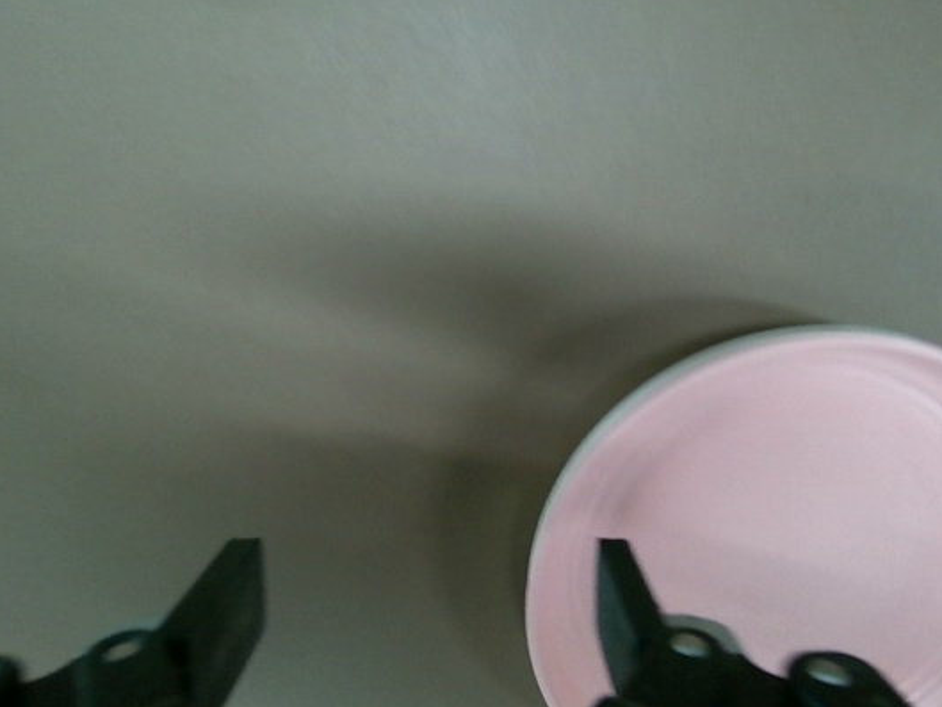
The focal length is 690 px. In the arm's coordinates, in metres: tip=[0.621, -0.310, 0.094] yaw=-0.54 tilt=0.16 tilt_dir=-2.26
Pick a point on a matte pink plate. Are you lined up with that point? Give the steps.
Matte pink plate: pixel (812, 487)
Going straight down, the gripper lands at: (450, 403)
Offset right in the picture ≈ 0.137 m
Offset up in the picture ≈ -0.033 m
Picture right, in the arm's axes = (cos(yaw), sin(yaw)) = (cos(-0.54), sin(-0.54)) = (0.858, -0.514)
Picture up, in the arm's axes = (-sin(yaw), cos(yaw)) = (0.514, 0.858)
Move = offset right × picture right + offset up × picture up = 0.137 × (0.858, -0.514) + (-0.033) × (0.514, 0.858) = (0.101, -0.099) m
Target = tip + move = (0.621, -0.310) + (0.101, -0.099) = (0.722, -0.409) m
Length of the move = √(0.101² + (-0.099)²) = 0.141 m
Lined up (within 0.02 m)? 0.141 ≥ 0.02, so no
